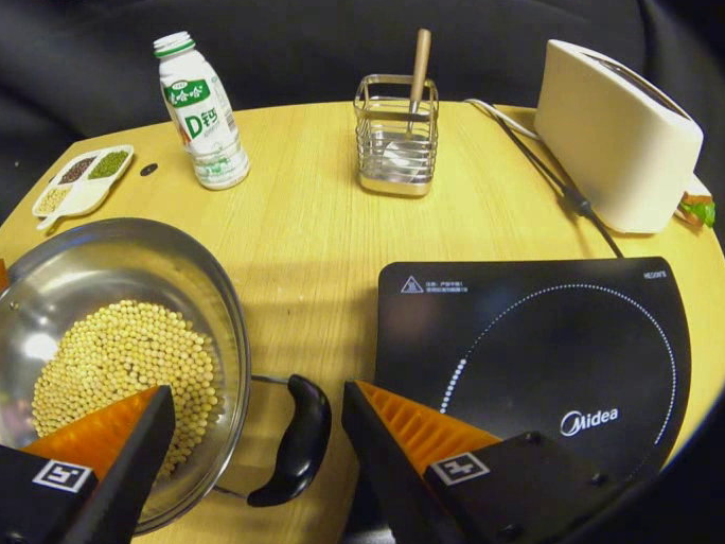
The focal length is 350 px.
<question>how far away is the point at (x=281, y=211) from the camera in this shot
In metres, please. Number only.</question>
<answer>0.336</answer>
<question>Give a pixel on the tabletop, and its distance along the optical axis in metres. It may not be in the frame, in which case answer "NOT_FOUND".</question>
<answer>(x=306, y=204), 0.343 m</answer>
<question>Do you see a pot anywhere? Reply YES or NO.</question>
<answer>YES.</answer>
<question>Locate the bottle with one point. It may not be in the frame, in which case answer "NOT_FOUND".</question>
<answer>(x=201, y=112)</answer>
